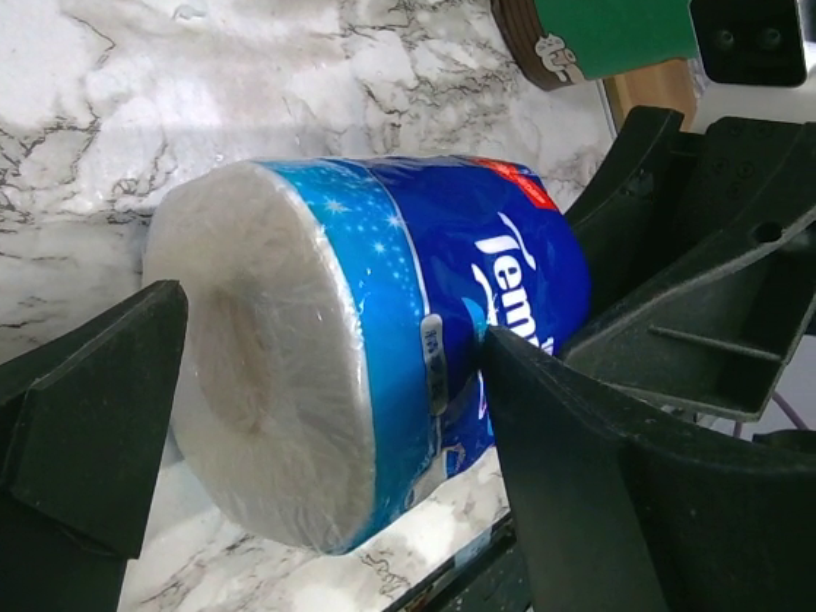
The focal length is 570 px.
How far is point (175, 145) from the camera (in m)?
0.202
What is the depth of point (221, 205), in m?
0.146
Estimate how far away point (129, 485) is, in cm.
11.1
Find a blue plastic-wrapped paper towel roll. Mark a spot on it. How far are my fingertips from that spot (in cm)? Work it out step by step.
Where the fingertips would meet: at (328, 340), depth ≈ 14.9 cm
Blue plastic-wrapped paper towel roll: at (346, 284), depth ≈ 12.2 cm
Forward = object depth − fingertip depth = 12.2 − 14.9 = -2.7 cm
Right of the fingertips ≈ 0.5 cm
Down from the fingertips ≈ -1.5 cm
Total distance = √(forward² + right² + down²) = √((-2.7)² + 0.5² + (-1.5)²) = 3.1 cm
